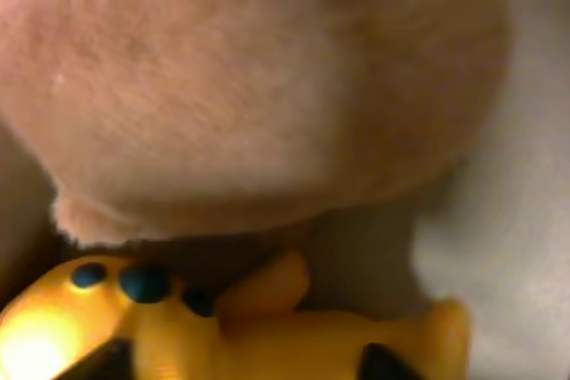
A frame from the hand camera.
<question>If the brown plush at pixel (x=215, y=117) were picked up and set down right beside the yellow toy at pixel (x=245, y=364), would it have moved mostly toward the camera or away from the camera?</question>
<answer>Away from the camera</answer>
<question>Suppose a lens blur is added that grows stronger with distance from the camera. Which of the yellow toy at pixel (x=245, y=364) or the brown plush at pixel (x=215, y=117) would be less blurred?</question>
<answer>The brown plush</answer>
